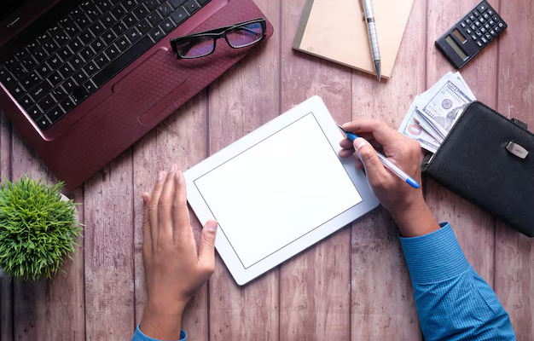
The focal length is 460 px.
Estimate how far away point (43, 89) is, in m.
0.641
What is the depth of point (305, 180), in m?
0.699
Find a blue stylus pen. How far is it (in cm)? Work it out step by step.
Position in the image: (386, 163)
Edges: (338, 125), (418, 187)
Apparent size = sqrt((418 - 338)^2 + (187 - 125)^2) = 101 px
Real size ≈ 13.6 cm
Depth = focal length * real size / apparent size = 460 * 13.6 / 101 = 61.9 cm
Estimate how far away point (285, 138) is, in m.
0.699
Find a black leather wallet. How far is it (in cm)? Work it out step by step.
Position in the image: (488, 164)
Edges: (457, 122), (532, 234)
Apparent size = sqrt((532 - 457)^2 + (234 - 122)^2) = 135 px
Real size ≈ 19.9 cm
Depth = focal length * real size / apparent size = 460 * 19.9 / 135 = 67.8 cm
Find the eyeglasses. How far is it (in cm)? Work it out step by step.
Position in the image: (211, 37)
Edges: (172, 49), (266, 26)
Apparent size = sqrt((266 - 172)^2 + (49 - 26)^2) = 97 px
Real size ≈ 13.8 cm
Depth = focal length * real size / apparent size = 460 * 13.8 / 97 = 65.4 cm
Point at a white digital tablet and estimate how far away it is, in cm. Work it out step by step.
Position in the image: (278, 190)
Edges: (215, 241), (339, 149)
Apparent size = sqrt((339 - 215)^2 + (241 - 149)^2) = 154 px
Real size ≈ 23.3 cm
Depth = focal length * real size / apparent size = 460 * 23.3 / 154 = 69.6 cm
